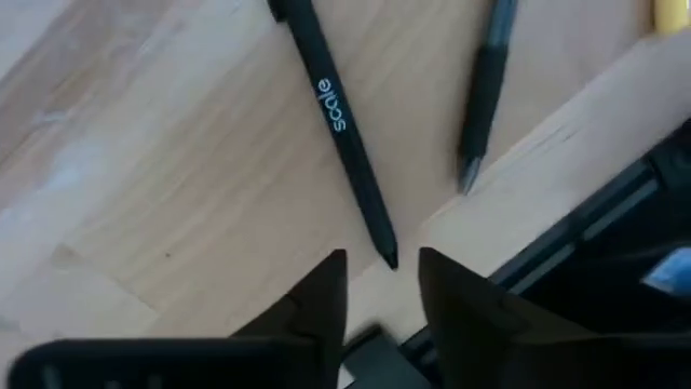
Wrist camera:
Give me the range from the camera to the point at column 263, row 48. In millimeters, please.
That's 119 millimeters.
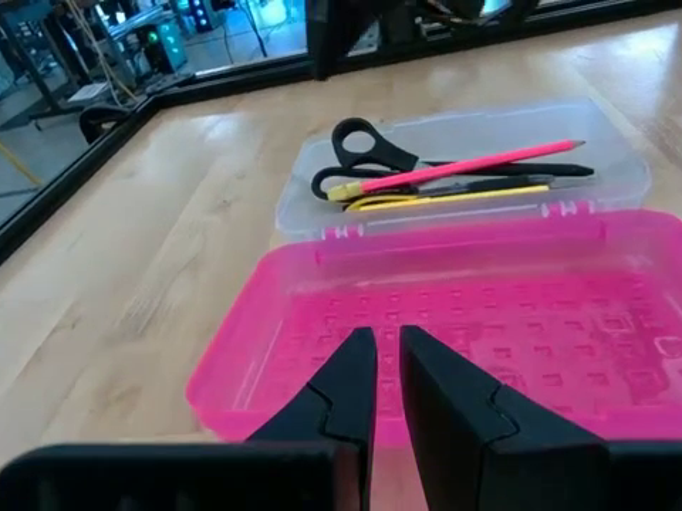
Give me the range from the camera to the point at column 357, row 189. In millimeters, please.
That's 332 millimeters.
